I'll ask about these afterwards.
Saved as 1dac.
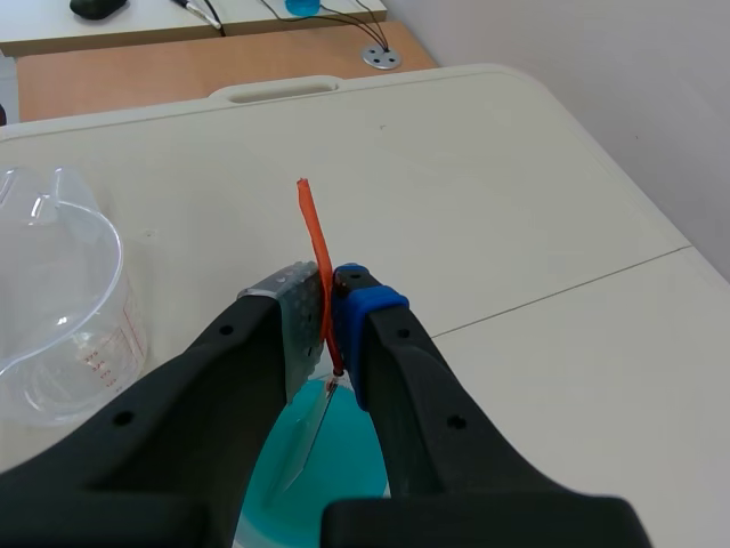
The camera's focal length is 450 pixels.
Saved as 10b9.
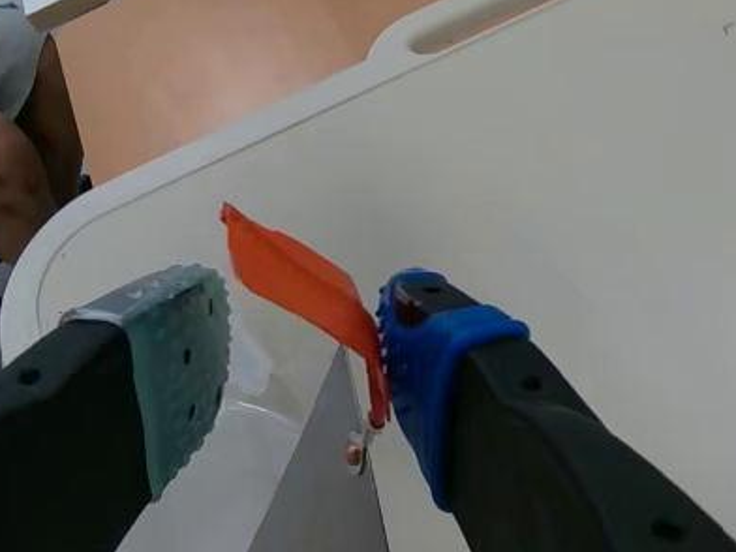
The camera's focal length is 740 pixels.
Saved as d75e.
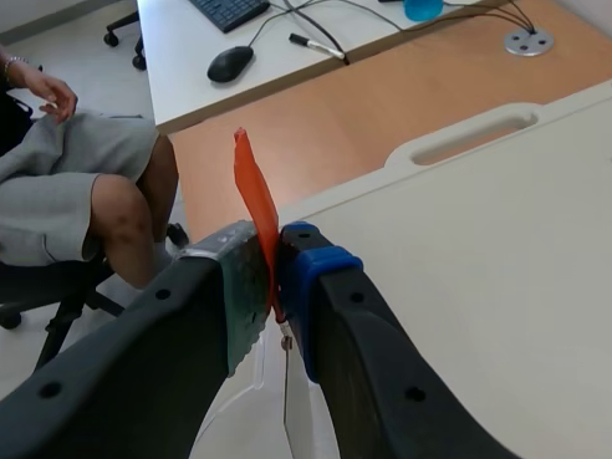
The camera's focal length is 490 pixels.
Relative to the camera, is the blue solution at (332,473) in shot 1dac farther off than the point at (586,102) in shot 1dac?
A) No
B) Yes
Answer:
A
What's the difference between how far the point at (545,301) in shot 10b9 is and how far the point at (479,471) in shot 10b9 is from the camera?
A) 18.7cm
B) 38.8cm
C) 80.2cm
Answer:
A
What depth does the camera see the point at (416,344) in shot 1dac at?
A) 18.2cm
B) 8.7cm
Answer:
B
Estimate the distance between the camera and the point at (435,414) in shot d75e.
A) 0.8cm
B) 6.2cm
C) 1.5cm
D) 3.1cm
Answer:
B
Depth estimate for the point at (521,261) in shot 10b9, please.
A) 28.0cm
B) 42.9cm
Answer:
A
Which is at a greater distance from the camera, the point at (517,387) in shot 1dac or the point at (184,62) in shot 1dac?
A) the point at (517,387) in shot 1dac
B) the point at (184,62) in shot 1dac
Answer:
B
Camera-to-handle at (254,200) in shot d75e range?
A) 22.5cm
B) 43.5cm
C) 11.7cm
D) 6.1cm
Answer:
C
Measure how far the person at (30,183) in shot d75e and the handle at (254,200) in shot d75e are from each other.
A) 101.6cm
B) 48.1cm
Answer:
A
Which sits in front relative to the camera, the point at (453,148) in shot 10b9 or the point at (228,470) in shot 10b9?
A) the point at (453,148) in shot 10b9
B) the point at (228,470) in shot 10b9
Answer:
B
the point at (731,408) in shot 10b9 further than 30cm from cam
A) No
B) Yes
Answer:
A
